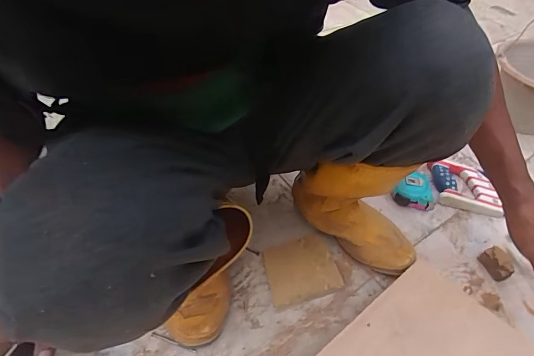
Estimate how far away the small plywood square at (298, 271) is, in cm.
57.9
